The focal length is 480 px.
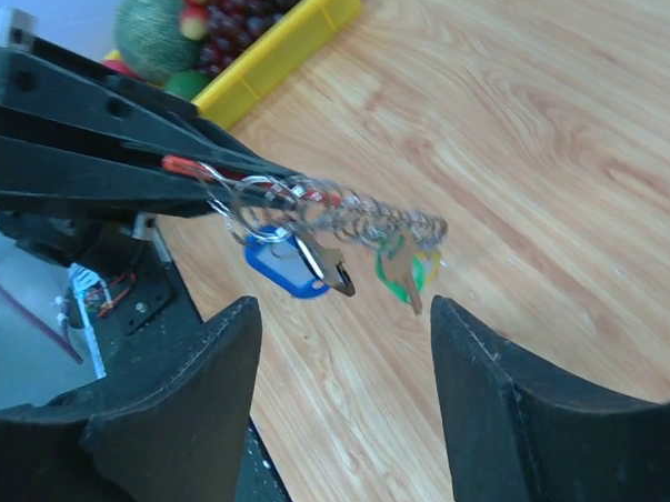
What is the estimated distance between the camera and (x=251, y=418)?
41.4 centimetres

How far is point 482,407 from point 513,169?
1.167 ft

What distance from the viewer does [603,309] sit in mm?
329

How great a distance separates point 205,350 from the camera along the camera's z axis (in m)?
0.10

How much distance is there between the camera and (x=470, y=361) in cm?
9.5

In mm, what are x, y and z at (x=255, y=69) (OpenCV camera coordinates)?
(-92, -210, 552)

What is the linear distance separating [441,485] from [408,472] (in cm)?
2.5

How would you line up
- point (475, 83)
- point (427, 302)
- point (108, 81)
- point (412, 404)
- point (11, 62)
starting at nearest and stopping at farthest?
1. point (11, 62)
2. point (108, 81)
3. point (412, 404)
4. point (427, 302)
5. point (475, 83)

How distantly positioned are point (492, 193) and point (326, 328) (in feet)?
0.61

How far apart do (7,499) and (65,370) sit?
0.57m

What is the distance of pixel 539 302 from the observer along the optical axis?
0.35 meters

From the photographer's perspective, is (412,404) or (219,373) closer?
(219,373)

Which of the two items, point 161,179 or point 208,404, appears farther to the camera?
point 161,179

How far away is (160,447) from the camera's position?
7.1 centimetres

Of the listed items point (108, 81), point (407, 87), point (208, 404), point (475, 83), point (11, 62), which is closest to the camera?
point (208, 404)

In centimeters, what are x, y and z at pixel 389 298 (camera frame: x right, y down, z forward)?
(4.7, 4.0, 40.4)

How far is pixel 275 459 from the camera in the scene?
38.8 centimetres

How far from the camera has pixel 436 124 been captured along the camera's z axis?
46.1 cm

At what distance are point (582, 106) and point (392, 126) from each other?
174mm

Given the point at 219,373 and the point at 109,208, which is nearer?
the point at 219,373

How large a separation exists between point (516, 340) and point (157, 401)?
32.0 centimetres

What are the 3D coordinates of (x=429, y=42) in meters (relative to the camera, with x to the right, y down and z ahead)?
(0.103, -0.225, 0.511)

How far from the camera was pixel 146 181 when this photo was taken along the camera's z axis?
20.2 cm
